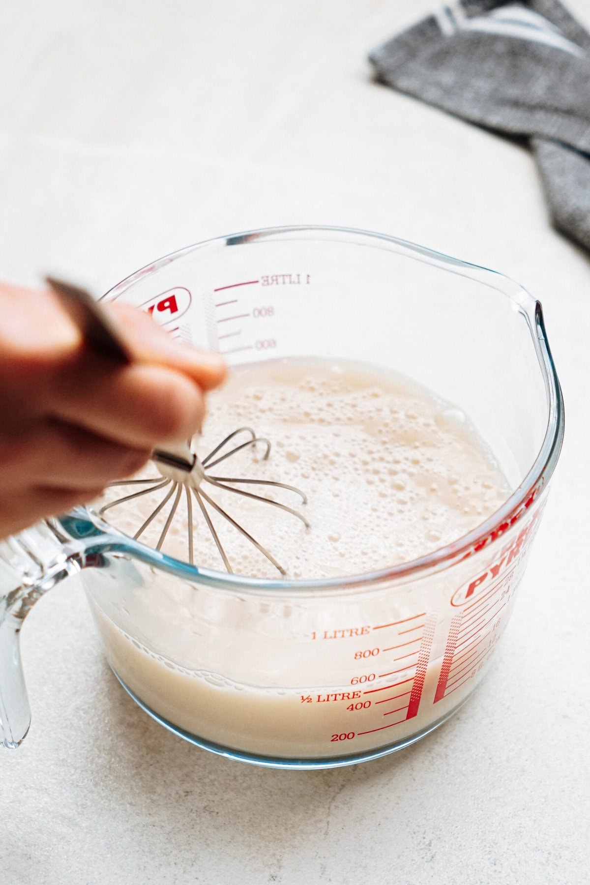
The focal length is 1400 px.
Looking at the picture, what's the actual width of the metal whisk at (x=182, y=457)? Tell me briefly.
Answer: The real-world width of the metal whisk at (x=182, y=457) is close to 59 millimeters.
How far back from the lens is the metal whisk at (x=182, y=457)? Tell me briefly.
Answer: In camera coordinates, the metal whisk at (x=182, y=457) has a depth of 476 millimeters.
